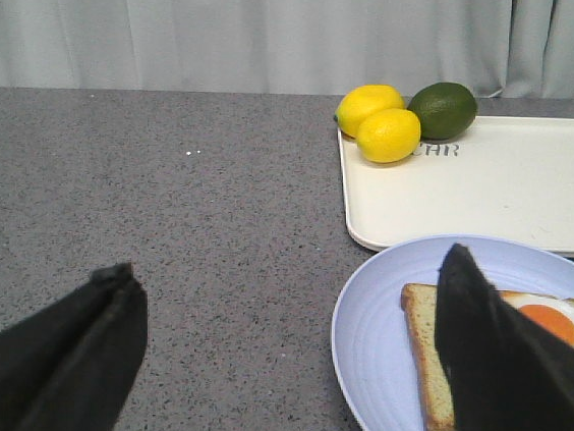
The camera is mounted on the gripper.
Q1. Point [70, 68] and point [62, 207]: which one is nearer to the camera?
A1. Point [62, 207].

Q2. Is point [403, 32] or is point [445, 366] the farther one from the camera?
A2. Point [403, 32].

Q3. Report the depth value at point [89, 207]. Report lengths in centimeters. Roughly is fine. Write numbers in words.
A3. Forty-nine centimetres.

